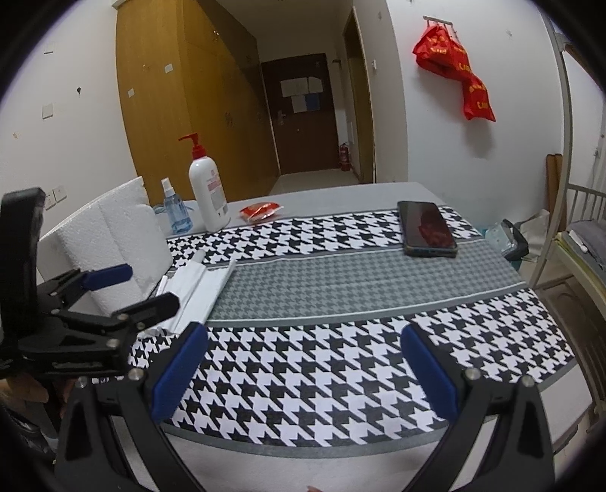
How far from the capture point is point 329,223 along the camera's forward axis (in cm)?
38.7

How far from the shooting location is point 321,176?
3425 millimetres

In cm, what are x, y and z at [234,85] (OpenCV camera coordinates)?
(-70.9, -176.1, 181.3)

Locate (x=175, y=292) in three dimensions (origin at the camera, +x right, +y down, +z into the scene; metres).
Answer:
(-0.164, 0.045, 0.264)

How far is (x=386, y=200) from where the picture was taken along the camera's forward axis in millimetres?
444

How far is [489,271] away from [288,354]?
260 mm

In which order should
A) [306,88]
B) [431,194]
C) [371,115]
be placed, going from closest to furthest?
[431,194]
[371,115]
[306,88]

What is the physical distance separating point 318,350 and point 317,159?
12.692 ft

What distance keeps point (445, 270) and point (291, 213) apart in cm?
29.6

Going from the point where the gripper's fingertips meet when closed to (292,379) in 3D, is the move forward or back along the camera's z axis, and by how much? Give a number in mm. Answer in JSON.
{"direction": "forward", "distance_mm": 41}

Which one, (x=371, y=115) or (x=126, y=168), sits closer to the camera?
(x=126, y=168)

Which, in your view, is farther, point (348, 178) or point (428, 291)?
point (348, 178)

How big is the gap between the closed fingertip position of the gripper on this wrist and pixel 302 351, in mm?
79

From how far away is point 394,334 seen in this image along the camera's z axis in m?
0.19

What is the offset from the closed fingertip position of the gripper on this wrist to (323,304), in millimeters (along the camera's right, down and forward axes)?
(20, 12, 108)

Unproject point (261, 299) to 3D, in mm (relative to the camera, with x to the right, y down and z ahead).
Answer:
(-47, 48, 257)

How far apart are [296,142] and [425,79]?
2.92 metres

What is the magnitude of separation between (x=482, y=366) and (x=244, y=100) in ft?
9.36

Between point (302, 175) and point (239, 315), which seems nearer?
point (239, 315)

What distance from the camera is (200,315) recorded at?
0.24m

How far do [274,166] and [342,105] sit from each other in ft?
4.95

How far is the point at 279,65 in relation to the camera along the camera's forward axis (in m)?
2.74

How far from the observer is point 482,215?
4.152 feet

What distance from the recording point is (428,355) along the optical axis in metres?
0.08

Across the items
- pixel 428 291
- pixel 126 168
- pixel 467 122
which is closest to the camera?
pixel 428 291

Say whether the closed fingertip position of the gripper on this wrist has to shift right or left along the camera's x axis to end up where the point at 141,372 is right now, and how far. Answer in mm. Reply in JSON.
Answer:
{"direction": "left", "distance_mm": 60}

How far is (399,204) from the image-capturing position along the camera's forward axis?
0.39 m
